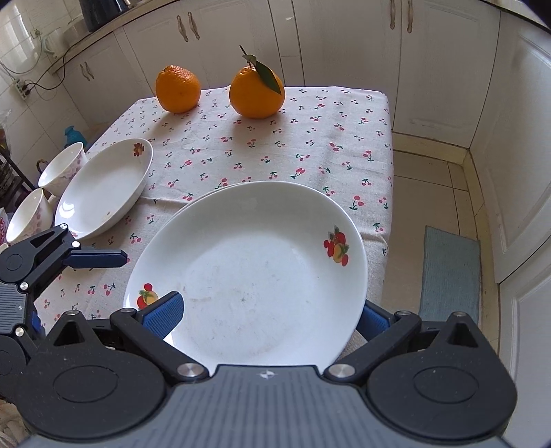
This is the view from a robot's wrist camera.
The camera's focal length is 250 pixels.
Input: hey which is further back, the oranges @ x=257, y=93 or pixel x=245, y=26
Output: Pixel x=245, y=26, it's more distant.
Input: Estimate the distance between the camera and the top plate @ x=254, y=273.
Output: It's roughly 185 millimeters from the lens.
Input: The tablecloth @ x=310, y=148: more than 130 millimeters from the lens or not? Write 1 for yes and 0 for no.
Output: 1
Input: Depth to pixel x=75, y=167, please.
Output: Around 328 millimeters.
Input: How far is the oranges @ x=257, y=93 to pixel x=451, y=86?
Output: Straight line: 878 millimeters.
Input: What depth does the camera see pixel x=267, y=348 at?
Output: 148 millimeters.
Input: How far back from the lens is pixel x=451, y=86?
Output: The camera is 654 millimeters from pixel x=451, y=86.
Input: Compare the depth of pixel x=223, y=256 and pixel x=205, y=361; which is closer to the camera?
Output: Pixel x=205, y=361.
